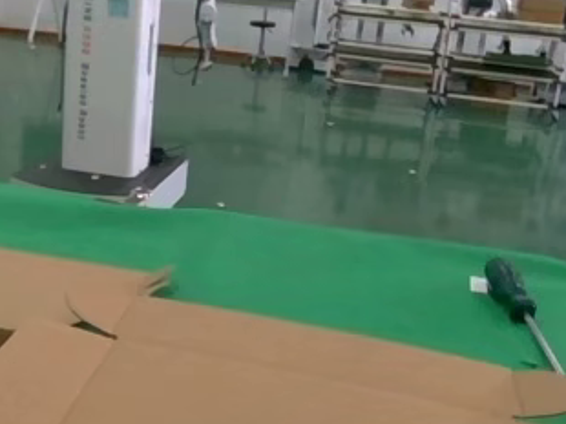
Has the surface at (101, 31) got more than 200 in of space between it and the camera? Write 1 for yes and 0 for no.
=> 0
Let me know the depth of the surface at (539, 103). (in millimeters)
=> Approximately 6404 mm.
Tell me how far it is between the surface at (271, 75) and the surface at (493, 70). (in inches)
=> Close to 76.3 in.
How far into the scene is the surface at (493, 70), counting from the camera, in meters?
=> Maybe 6.325 m.
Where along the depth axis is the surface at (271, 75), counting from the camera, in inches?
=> It's roughly 254.6 in from the lens.
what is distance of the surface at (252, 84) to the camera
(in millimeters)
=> Depth: 6034 mm.
